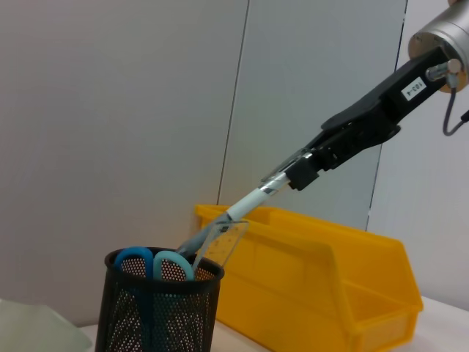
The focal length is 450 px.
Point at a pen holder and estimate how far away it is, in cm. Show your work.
Location: (149, 314)
Edges: (102, 300), (215, 312)
Apparent size = √((215 − 102)² + (312 − 300)²) = 114 px
Physical size ≈ 7.5 cm
Depth = focal length × physical size ÷ apparent size = 450 × 7.5 ÷ 114 = 29.6 cm
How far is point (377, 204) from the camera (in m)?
0.82
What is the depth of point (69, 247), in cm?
41.1
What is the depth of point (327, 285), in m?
0.39
